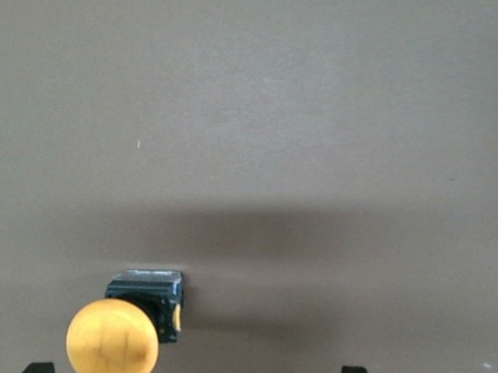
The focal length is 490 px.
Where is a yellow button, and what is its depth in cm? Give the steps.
Position in the image: (113, 343)
Opposite edges: (66, 344), (158, 344)
Size in pixels = 158 - 66 = 92 px
Physical size: about 3.8 cm
Distance = focal length * physical size / size in pixels = 490 * 3.8 / 92 = 20.2 cm
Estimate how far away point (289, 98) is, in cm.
26.2
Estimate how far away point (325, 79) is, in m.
0.260
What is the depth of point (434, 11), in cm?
25.3
